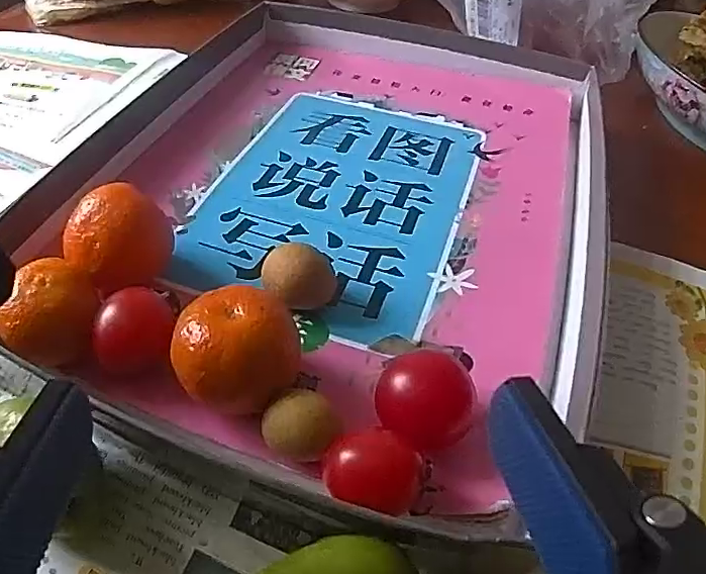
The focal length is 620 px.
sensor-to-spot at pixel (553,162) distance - 323 mm.
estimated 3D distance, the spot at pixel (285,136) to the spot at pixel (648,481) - 245 mm.
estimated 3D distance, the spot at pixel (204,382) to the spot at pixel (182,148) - 171 mm.
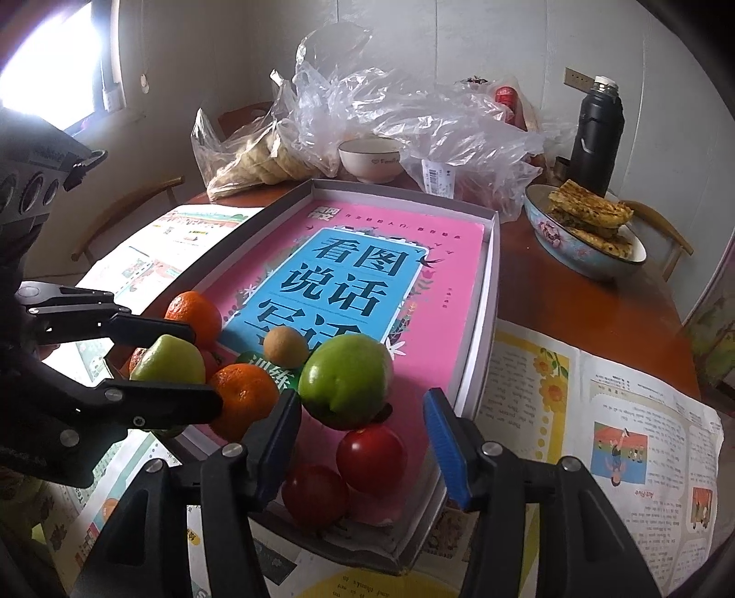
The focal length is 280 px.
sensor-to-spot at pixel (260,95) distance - 969 mm.
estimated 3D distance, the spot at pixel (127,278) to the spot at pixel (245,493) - 364 mm.
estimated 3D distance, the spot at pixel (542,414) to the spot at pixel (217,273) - 284 mm.
